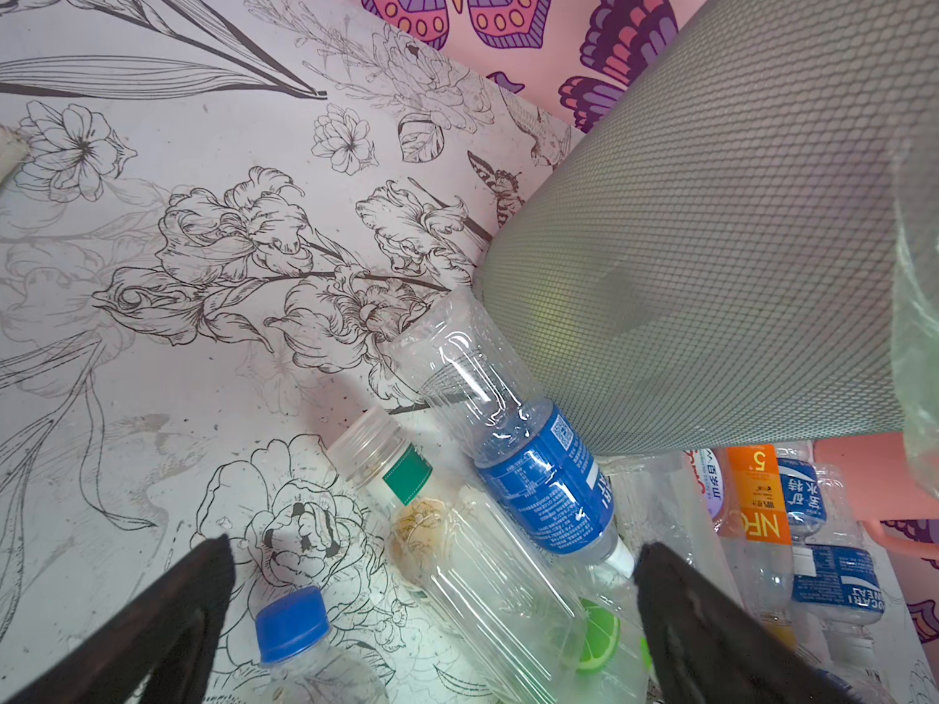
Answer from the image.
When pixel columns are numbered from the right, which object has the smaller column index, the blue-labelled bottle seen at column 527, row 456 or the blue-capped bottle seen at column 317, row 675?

The blue-labelled bottle.

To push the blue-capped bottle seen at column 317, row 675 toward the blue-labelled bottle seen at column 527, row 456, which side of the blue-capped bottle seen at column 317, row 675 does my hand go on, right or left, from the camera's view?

Left.

